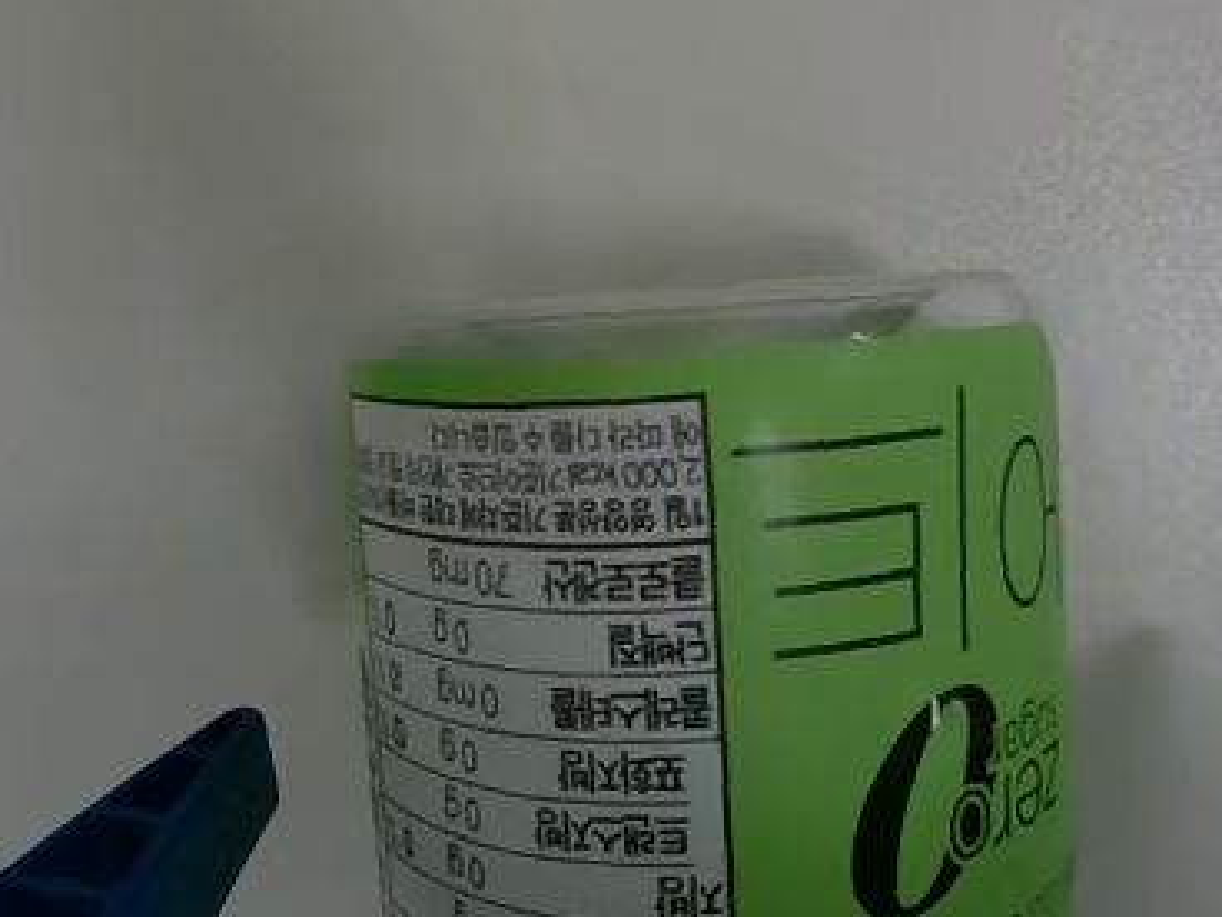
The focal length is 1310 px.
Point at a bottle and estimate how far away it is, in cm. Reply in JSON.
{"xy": [725, 825], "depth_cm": 9.2}
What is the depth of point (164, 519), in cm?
15.4
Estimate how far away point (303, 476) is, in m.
0.153
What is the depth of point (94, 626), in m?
0.155
